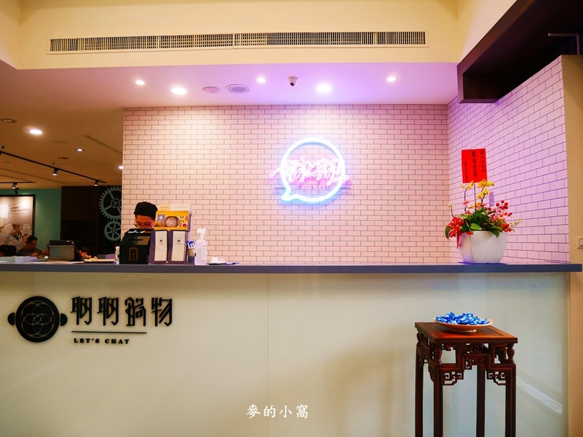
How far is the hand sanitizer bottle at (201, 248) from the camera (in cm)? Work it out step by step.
Opposite edges: (200, 228), (201, 265)
Physical size ≈ 22.8 cm
Size in the image = sqrt((201 - 200)^2 + (265 - 228)^2) = 37 px
Focal length ≈ 400 px
Distance = focal length * physical size / size in the image = 400 * 22.8 / 37 = 246.5 cm
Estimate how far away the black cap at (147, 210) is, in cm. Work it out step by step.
Opposite edges: (135, 207), (156, 212)
Physical size ≈ 17.2 cm
Size in the image = sqrt((156 - 135)^2 + (212 - 207)^2) = 22 px
Distance = focal length * physical size / size in the image = 400 * 17.2 / 22 = 312.7 cm
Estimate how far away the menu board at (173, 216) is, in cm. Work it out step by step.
Opposite edges: (155, 218), (191, 218)
Physical size ≈ 23.8 cm
Size in the image = 191 - 155 = 36 px
Distance = focal length * physical size / size in the image = 400 * 23.8 / 36 = 264.4 cm
